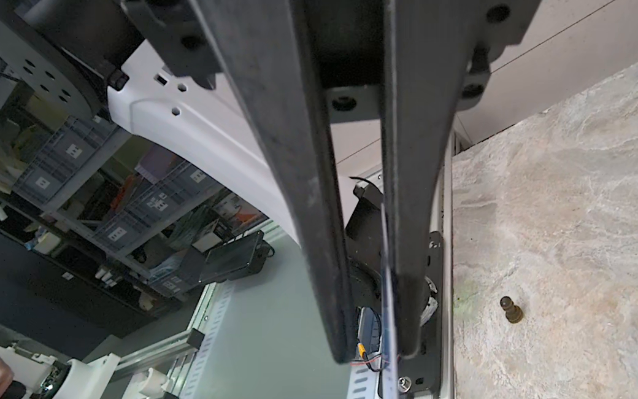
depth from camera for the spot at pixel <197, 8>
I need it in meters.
Approximately 0.082 meters
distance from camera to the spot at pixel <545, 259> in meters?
Approximately 0.377 meters
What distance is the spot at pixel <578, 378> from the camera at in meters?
Approximately 0.284 meters
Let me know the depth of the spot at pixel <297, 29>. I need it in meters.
Approximately 0.081 meters
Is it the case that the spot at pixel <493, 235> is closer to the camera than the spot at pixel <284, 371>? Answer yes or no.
Yes
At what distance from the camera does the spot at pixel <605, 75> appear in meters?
Approximately 0.543 meters
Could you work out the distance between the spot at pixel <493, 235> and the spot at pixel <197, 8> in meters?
Approximately 0.427 meters
